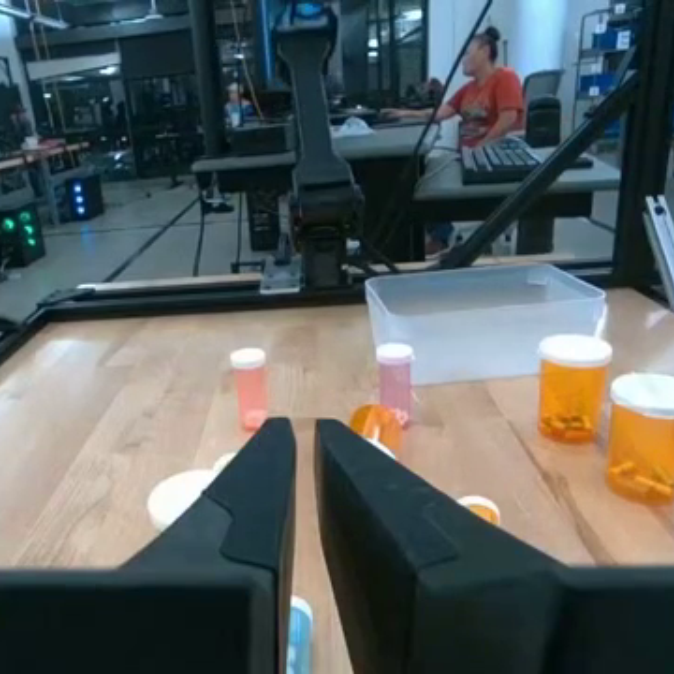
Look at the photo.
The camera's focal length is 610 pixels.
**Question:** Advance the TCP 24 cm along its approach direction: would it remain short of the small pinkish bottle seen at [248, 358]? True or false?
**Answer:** True

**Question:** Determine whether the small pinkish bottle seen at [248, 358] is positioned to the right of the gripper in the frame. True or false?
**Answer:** False

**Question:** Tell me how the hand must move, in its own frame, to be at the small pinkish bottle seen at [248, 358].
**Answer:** Left: 1.3 cm, down: 11.3 cm, forward: 33.2 cm

